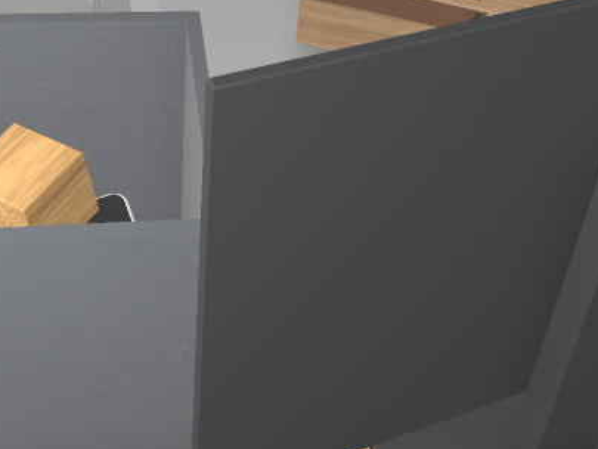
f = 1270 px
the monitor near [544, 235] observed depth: 28 in
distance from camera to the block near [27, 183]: 30 in
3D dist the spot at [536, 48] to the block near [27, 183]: 13 in
